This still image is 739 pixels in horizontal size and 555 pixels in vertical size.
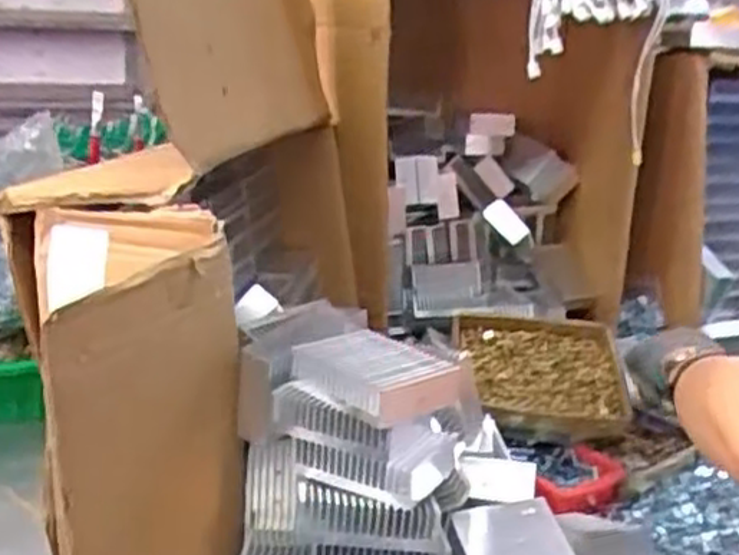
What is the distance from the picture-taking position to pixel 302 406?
1.959 ft

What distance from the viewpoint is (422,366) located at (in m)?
0.596

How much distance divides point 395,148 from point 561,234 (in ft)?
0.866

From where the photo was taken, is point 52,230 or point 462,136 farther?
point 462,136

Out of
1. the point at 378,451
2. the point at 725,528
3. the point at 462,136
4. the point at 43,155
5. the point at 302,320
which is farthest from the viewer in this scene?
the point at 462,136

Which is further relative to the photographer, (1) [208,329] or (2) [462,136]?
(2) [462,136]

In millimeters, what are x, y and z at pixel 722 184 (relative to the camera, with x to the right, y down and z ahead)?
(468, -124, 1248)

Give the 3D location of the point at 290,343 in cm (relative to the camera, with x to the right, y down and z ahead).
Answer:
(-5.2, 4.4, 62.3)

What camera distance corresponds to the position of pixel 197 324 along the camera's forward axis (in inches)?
23.39

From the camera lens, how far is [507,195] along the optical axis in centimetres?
122.7

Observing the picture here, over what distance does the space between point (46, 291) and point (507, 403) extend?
46.6cm

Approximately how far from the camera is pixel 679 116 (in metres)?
1.188

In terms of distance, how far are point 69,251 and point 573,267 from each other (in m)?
0.735

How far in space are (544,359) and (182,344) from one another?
1.724ft

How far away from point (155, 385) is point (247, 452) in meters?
0.105

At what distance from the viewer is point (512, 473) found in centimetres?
69.7

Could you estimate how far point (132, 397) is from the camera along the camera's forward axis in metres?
0.563

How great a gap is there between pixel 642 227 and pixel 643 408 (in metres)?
0.298

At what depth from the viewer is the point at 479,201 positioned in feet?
3.999

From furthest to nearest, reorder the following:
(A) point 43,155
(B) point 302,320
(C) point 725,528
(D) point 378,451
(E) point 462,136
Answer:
1. (E) point 462,136
2. (A) point 43,155
3. (C) point 725,528
4. (B) point 302,320
5. (D) point 378,451

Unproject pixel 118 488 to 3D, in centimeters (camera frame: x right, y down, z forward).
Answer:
(-15.1, 12.7, 56.6)

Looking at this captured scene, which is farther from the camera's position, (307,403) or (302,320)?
(302,320)

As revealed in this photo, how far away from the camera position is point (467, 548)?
65.2 centimetres
